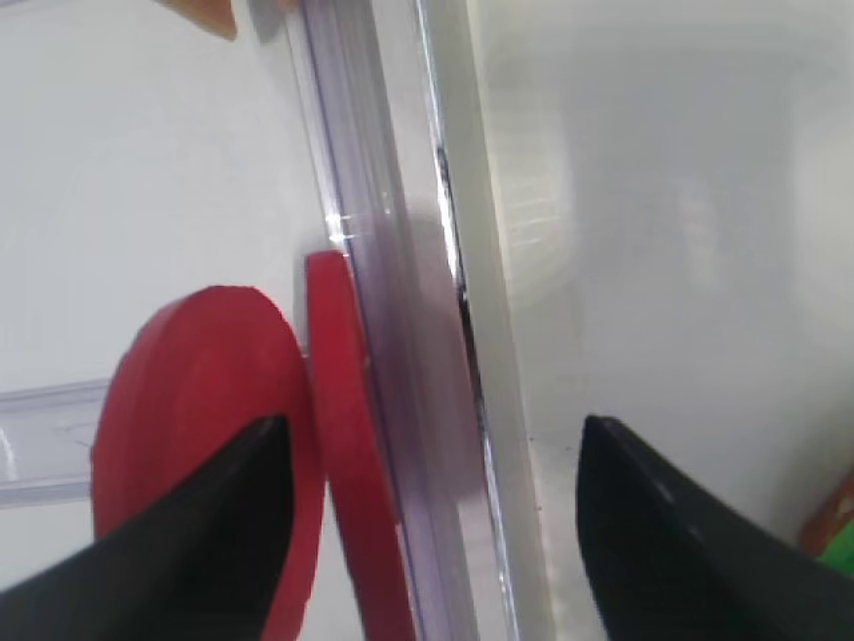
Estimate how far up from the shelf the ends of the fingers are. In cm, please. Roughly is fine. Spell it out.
six centimetres

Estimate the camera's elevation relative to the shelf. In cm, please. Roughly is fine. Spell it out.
seventeen centimetres

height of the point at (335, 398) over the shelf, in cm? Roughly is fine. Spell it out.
seven centimetres

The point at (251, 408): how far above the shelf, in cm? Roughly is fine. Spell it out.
four centimetres

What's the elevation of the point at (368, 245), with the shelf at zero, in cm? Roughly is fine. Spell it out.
zero centimetres

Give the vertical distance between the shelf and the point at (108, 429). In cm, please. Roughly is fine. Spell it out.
eight centimetres

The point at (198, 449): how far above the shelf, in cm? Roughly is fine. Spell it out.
seven centimetres

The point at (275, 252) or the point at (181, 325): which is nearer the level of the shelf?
the point at (275, 252)

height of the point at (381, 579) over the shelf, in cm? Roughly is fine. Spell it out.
seven centimetres

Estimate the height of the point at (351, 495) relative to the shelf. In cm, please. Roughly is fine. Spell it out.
eight centimetres

